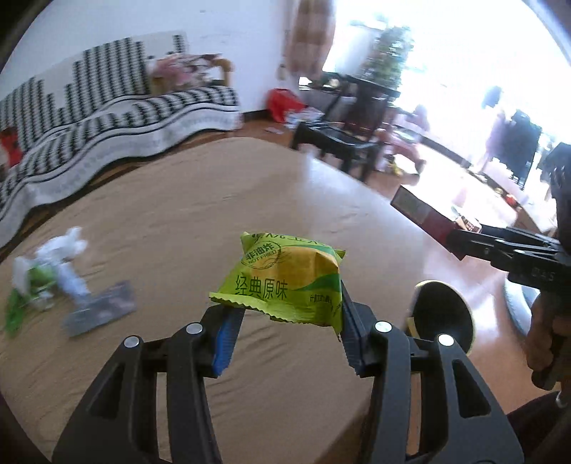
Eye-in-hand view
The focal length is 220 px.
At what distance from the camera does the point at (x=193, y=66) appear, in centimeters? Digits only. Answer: 80.0
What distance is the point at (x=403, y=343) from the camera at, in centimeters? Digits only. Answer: 6.4
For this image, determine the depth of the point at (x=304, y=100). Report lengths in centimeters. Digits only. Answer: 224.6
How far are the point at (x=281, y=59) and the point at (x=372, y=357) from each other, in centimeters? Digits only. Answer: 241.9
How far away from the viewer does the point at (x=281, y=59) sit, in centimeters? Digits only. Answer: 171.0
